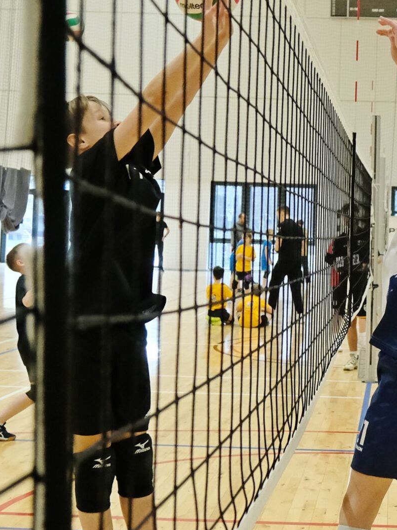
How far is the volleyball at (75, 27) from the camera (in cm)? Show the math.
Opposite edges: (70, 12), (72, 40)
True size: about 3.6 cm
Size in the image = sqrt((72 - 70)^2 + (40 - 12)^2) = 28 px
Focal length: about 770 px
Depth = focal length * true size / size in the image = 770 * 3.6 / 28 = 99.0 cm
